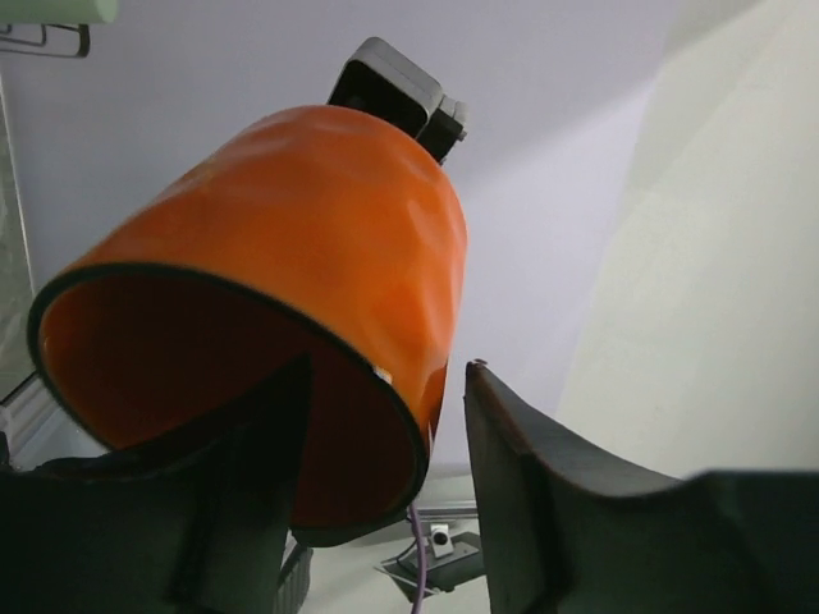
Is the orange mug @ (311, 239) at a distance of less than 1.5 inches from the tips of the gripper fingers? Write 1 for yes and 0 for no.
0

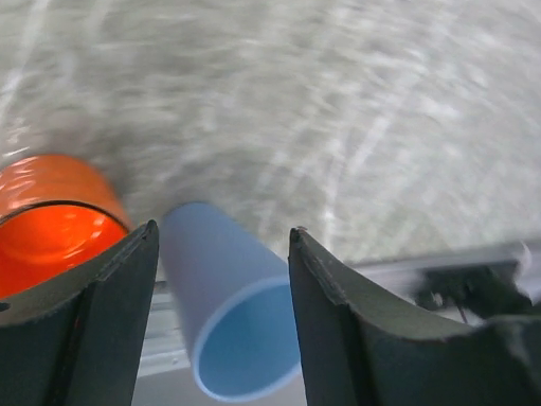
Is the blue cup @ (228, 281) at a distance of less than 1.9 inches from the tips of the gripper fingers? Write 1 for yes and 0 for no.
0

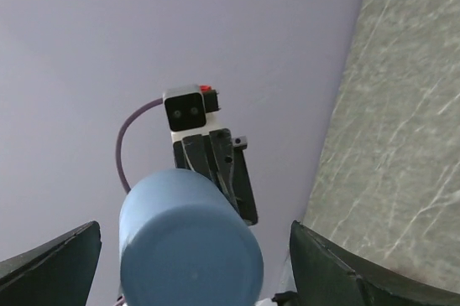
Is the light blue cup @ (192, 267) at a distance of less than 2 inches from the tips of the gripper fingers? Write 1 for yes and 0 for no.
1

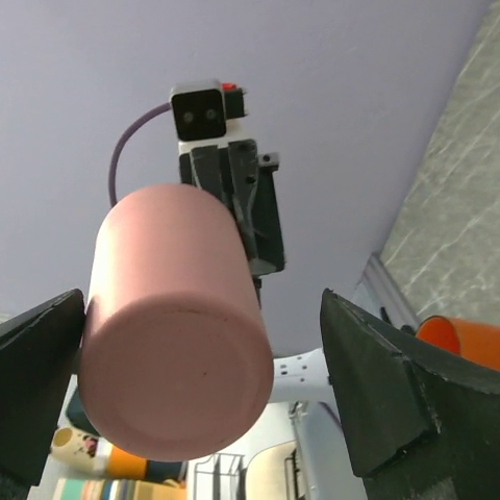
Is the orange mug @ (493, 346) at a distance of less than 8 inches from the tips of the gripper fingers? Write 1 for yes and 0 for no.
0

